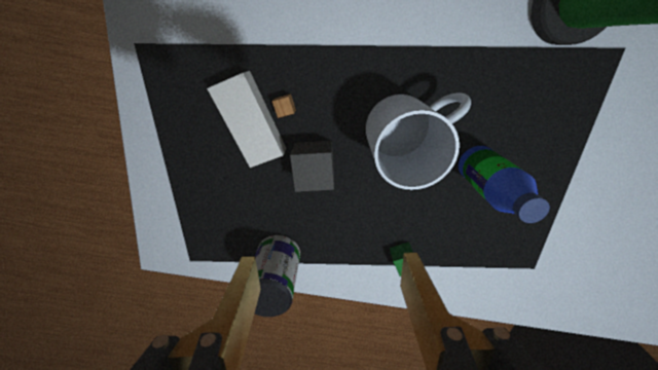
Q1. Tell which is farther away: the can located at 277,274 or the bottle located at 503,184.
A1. The can.

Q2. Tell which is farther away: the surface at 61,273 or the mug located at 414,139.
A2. The surface at 61,273.

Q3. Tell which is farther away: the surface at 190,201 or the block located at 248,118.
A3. The surface at 190,201.

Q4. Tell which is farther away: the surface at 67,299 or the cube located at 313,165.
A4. The surface at 67,299.

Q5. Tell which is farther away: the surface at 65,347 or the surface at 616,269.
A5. The surface at 65,347.

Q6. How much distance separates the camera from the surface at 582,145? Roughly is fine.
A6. About 16 in.

